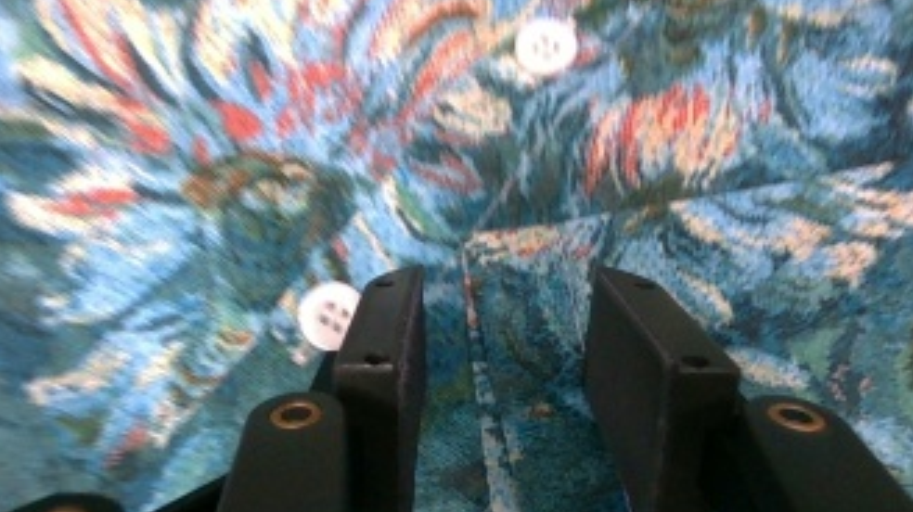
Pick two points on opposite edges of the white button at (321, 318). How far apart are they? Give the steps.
Real span ≈ 1.2 cm
Edge pixels: (312, 343), (337, 281)
Apparent span = √((337 - 312)² + (343 - 281)²) = 67 px
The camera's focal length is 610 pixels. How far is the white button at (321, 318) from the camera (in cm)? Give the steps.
Distance from the camera = focal length · real span / apparent span = 610 · 1.2 / 67 = 10.9 cm
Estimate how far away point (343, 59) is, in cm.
12.7
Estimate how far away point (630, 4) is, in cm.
12.4
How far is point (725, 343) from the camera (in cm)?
11.2
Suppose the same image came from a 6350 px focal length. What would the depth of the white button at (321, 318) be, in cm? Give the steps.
Distance from the camera = focal length · real span / apparent span = 6350 · 1.2 / 67 = 113.7 cm
